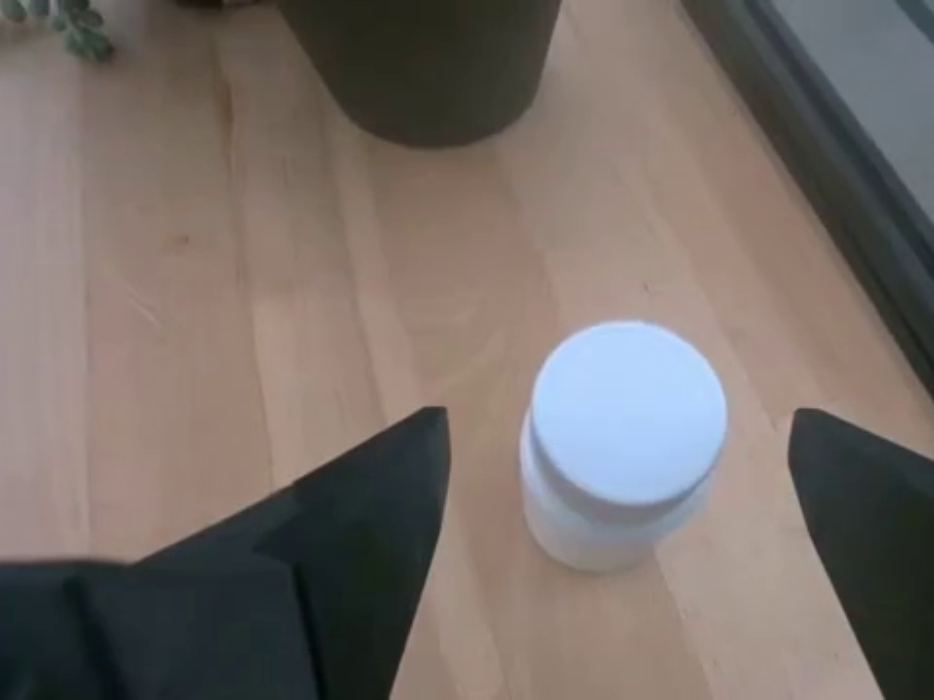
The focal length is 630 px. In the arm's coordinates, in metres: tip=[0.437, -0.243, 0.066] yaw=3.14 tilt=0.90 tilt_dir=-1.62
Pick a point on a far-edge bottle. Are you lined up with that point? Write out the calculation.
Far-edge bottle: at (623, 446)
Where the gripper would land if lowered vertically: (618, 460)
Error right in the picture: about 0.002 m
Error up in the picture: about 0.003 m
Picture right, in the arm's axes = (cos(yaw), sin(yaw)) = (cos(3.14), sin(3.14)) = (-1.000, 0.002)
Picture up, in the arm's axes = (-sin(yaw), cos(yaw)) = (-0.002, -1.000)
Move = error right * picture right + error up * picture up = 0.002 * (-1.000, 0.002) + 0.003 * (-0.002, -1.000) = (-0.002, -0.003) m
New position = tip + move = (0.437, -0.243) + (-0.002, -0.003) = (0.435, -0.246) m
Length of the move = sqrt((-0.002)^2 + (-0.003)^2) = 0.004 m
Lined up (within 0.02 m)? 0.004 < 0.02, so yes
